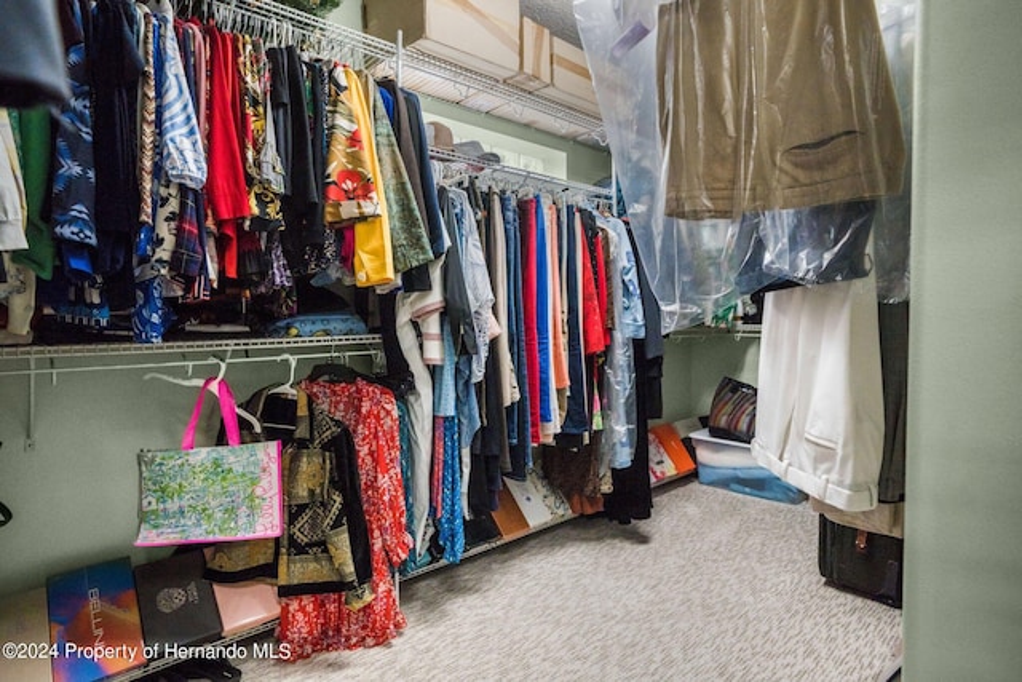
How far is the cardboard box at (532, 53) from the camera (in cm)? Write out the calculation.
Edge pixels: (541, 25), (526, 89)
Actual size ≈ 30.3 cm
Size in pixels = √((541 - 526)² + (89 - 25)²) = 66 px
Focal length ≈ 540 px
Depth = focal length × actual size / size in pixels = 540 × 30.3 / 66 = 247.9 cm
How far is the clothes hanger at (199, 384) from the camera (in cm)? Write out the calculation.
Edge pixels: (144, 374), (262, 431)
Actual size ≈ 42.2 cm
Size in pixels = √((262 - 144)² + (431 - 374)²) = 131 px
Depth = focal length × actual size / size in pixels = 540 × 42.2 / 131 = 174.0 cm
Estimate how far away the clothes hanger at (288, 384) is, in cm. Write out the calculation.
Edge pixels: (291, 354), (282, 394)
Actual size ≈ 13.7 cm
Size in pixels = √((291 - 282)² + (394 - 354)²) = 41 px
Depth = focal length × actual size / size in pixels = 540 × 13.7 / 41 = 180.4 cm
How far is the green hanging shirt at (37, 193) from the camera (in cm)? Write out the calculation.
Edge pixels: (36, 107), (40, 279)
Actual size ≈ 35.4 cm
Size in pixels = √((40 - 36)² + (279 - 107)²) = 172 px
Depth = focal length × actual size / size in pixels = 540 × 35.4 / 172 = 111.1 cm
